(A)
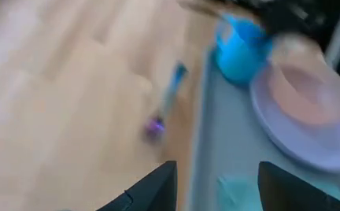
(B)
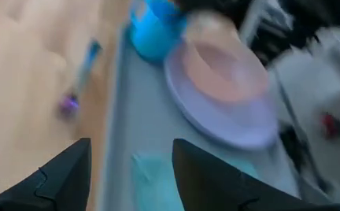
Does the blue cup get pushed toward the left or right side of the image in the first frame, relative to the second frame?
Right
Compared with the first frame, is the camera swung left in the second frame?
No
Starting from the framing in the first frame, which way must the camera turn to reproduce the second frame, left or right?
Right
